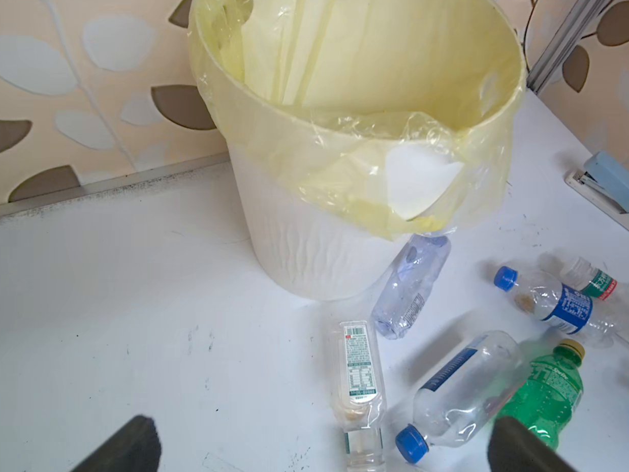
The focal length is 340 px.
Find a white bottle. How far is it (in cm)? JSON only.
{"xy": [466, 391], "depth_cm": 37.2}
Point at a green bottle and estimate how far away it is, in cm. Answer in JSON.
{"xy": [544, 400], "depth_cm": 38.4}
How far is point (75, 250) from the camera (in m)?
0.462
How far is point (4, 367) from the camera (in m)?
0.387
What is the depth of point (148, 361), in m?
0.406
